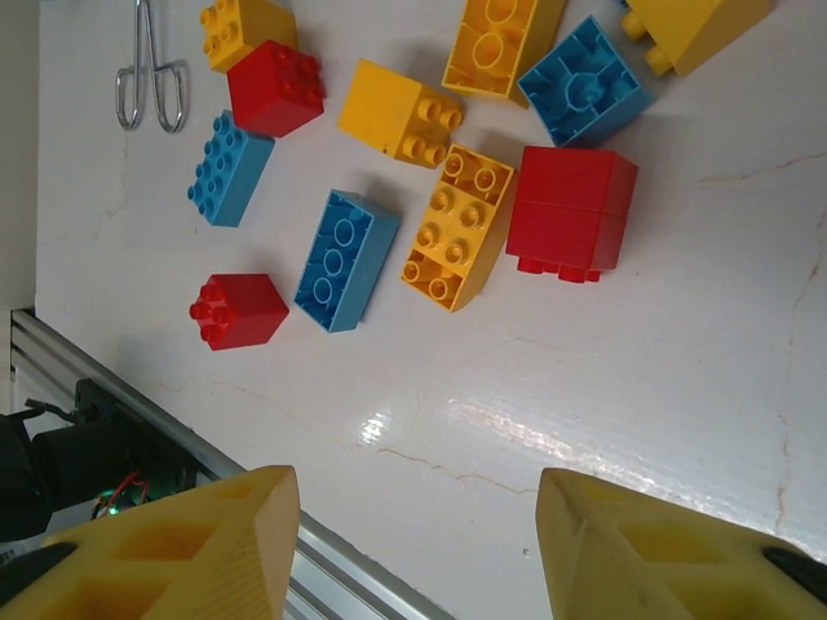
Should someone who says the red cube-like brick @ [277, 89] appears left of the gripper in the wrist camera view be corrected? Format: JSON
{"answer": "no"}
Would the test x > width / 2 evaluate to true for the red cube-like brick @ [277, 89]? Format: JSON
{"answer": "no"}
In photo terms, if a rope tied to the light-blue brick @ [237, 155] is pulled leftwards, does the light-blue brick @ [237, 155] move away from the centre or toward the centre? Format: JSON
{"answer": "away from the centre"}
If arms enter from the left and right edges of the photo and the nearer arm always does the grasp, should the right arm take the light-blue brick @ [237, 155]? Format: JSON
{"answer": "no"}
